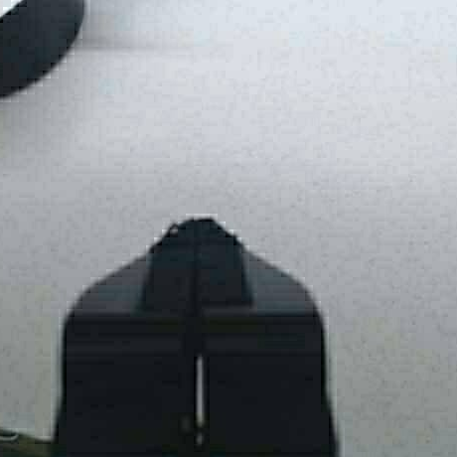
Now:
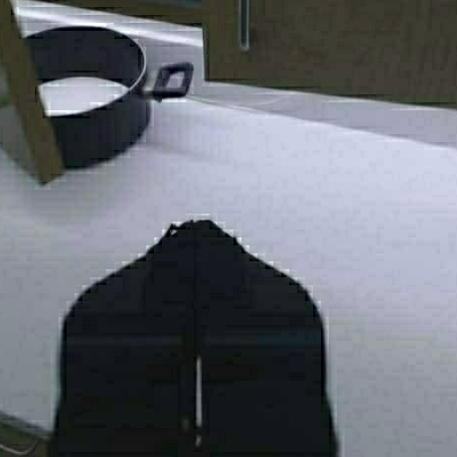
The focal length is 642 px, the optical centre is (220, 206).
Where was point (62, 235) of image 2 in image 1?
[2, 186]
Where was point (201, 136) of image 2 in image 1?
[153, 18]
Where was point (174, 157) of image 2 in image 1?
[123, 53]
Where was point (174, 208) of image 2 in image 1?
[129, 121]
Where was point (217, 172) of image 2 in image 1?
[177, 61]
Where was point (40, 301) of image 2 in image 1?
out of view
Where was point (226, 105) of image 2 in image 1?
out of view
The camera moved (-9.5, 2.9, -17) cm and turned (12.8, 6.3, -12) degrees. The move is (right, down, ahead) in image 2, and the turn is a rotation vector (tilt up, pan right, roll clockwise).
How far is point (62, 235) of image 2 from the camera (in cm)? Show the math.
In image 1: (2, 186)
Lens distortion: small
With the camera's turn undone = (2, 186) rotated by (-12.8, -6.3, 12) degrees = (-88, 277)
Parallax in x = -88 - 62 = -150 px
Pixels from centre = -88 - 220 = -308 px
Depth = (focal length * move right - pixels from centre * move ahead) / parallax = (642 * (-9.5) - (-308) * (-17)) / (-150) = (-6099 - 5236) / (-150) = -11335 / (-150) = 75.6 cm
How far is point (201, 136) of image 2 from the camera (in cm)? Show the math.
In image 1: (153, 18)
Lens distortion: small
With the camera's turn undone = (153, 18) rotated by (-12.8, -6.3, 12) degrees = (110, 147)
Parallax in x = 110 - 201 = -91 px
Pixels from centre = 110 - 220 = -110 px
Depth = (focal length * move right - pixels from centre * move ahead) / parallax = (642 * (-9.5) - (-110) * (-17)) / (-91) = (-6099 - 1870) / (-91) = -7969 / (-91) = 87.6 cm
